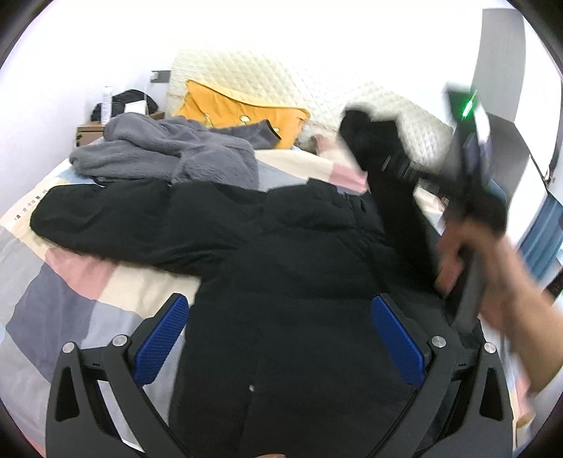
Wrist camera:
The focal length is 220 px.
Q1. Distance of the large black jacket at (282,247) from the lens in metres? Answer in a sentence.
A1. The camera is 0.342m from the large black jacket at (282,247).

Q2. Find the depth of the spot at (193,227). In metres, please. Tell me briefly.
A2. Approximately 0.310m.

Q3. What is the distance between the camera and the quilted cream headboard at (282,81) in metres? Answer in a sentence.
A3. The quilted cream headboard at (282,81) sits about 0.886m away.

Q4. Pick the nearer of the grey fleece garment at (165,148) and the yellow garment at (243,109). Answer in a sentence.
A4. That would be the grey fleece garment.

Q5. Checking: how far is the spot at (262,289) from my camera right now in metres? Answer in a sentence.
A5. It's 0.275m away.

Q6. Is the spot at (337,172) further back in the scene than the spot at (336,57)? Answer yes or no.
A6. No

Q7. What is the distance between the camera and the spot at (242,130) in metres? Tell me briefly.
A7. 0.789m, roughly.

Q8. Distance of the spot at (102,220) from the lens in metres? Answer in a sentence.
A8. The camera is 0.269m from the spot at (102,220).

